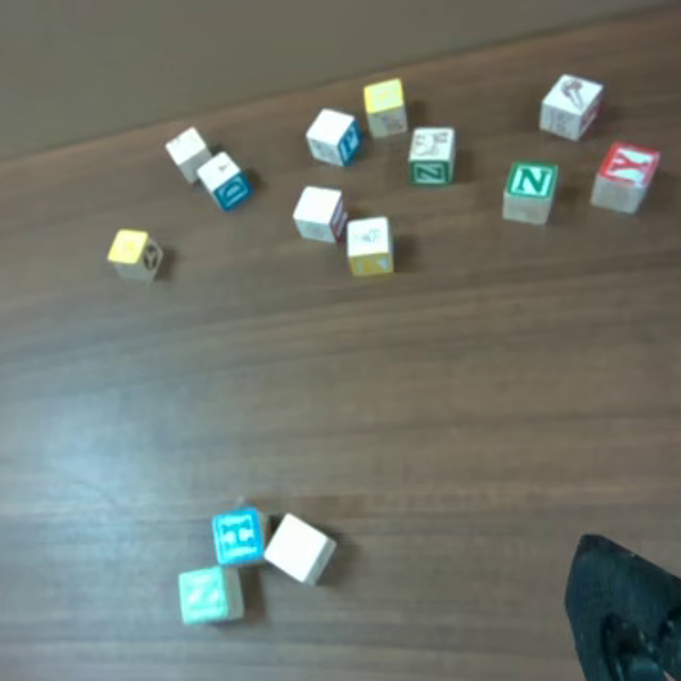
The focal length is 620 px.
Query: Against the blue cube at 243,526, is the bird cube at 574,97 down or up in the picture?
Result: Up.
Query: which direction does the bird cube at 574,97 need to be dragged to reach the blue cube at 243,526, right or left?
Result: Left.
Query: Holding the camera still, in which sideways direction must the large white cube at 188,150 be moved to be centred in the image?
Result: Right.
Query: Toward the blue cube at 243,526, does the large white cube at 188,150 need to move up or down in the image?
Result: Down.
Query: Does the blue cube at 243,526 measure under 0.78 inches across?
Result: No.
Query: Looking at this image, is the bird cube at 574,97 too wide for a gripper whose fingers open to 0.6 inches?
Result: Yes.
